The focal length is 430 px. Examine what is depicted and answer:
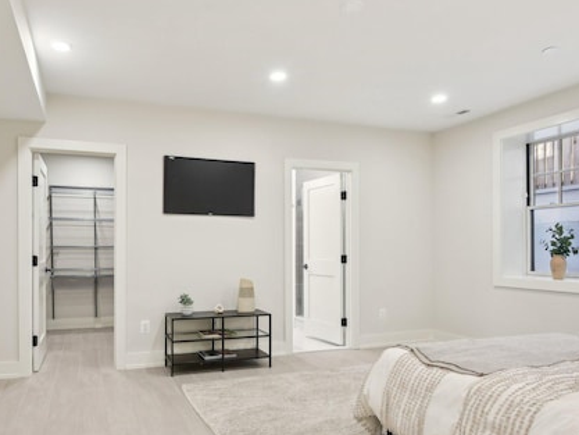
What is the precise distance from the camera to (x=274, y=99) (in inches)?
162

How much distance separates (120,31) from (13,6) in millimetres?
864

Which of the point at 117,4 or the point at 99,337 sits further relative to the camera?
the point at 99,337

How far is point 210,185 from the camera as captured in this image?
423cm

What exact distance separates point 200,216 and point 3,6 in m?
2.54

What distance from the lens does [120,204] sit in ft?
12.5

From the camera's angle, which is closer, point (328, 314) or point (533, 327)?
point (533, 327)

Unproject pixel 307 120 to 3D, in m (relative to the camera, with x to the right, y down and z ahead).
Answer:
(0.17, -1.05, 4.82)

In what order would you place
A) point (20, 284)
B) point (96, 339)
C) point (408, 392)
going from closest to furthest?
point (408, 392)
point (20, 284)
point (96, 339)

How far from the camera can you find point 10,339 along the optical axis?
11.1 ft

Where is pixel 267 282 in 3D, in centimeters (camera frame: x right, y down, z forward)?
(-25, 69, 443)

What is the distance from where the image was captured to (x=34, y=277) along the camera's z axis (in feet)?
11.6

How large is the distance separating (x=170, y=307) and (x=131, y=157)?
148 centimetres

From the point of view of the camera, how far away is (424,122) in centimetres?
513

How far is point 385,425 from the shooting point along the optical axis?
7.54 feet

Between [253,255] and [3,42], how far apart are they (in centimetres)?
284

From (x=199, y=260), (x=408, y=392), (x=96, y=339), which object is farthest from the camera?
(x=96, y=339)

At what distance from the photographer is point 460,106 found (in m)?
4.58

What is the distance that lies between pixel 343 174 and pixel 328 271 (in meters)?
1.15

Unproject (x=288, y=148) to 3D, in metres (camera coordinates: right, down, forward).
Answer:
(-0.04, -0.73, 4.69)

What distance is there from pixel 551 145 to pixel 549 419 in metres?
3.81

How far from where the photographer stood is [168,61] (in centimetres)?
320

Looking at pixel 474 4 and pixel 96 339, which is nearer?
pixel 474 4
